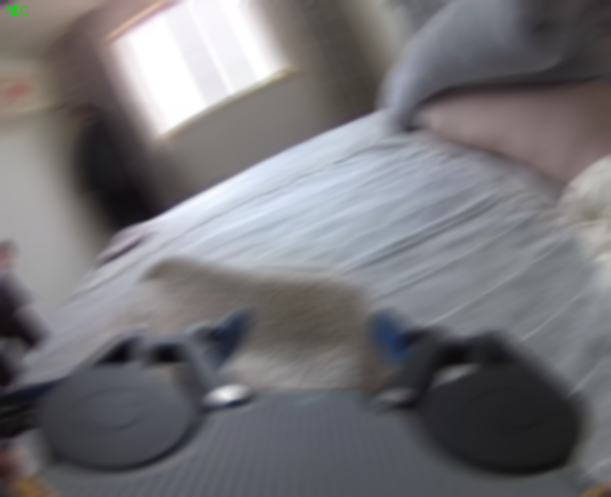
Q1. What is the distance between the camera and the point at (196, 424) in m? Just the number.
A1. 0.05

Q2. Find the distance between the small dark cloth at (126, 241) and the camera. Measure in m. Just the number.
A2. 1.21

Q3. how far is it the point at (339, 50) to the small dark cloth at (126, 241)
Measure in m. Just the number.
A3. 2.08

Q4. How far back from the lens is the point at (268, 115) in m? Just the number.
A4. 2.24

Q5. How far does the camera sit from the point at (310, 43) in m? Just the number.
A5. 1.85

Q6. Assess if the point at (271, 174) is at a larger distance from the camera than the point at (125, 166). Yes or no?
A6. No.

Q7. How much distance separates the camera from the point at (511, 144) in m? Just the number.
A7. 0.35

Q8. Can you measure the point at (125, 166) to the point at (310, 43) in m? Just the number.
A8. 1.84

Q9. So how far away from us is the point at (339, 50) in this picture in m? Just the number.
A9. 1.91

